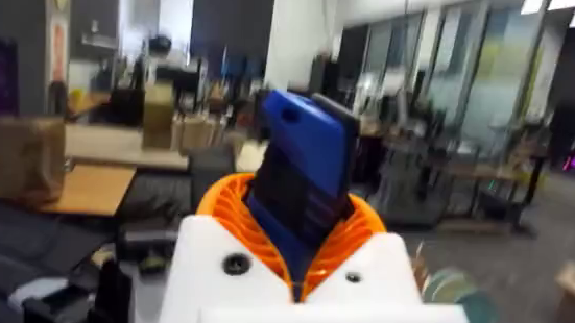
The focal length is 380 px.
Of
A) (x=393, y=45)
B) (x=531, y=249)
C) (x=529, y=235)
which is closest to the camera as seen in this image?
(x=531, y=249)

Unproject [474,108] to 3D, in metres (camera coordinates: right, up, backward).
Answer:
(2.826, 0.799, -5.752)

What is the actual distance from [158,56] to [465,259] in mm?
5557

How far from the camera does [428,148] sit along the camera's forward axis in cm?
446.3

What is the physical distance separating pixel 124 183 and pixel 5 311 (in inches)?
52.99

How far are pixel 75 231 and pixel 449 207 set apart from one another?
4747 mm

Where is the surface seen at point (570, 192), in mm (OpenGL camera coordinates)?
(4834, -528, -6468)

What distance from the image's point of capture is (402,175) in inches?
167.78

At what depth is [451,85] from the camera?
5.994 m

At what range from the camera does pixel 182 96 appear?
5.972 meters

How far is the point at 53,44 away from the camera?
2.796 metres

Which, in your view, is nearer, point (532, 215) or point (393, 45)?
point (532, 215)

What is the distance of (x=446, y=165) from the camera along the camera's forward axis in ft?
14.062

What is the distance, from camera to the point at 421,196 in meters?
4.719

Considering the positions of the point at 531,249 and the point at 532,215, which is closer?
the point at 531,249

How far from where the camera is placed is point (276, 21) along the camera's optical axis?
6.882 m

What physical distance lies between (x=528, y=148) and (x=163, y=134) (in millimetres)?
5146

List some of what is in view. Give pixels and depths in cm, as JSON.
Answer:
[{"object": "blue handle", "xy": [303, 158], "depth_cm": 16.8}]
